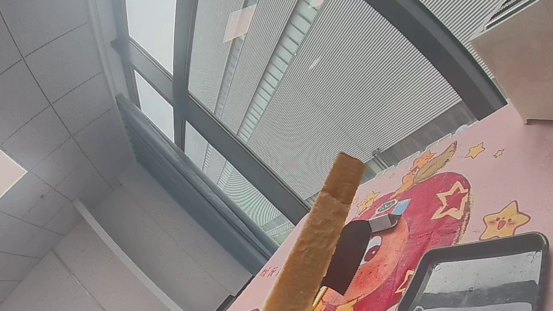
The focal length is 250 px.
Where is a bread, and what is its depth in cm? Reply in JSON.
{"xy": [290, 300], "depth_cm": 6.5}
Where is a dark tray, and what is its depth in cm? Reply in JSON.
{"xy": [487, 287], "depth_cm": 18.0}
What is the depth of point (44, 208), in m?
2.50
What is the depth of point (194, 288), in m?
3.66
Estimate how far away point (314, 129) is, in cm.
126.6
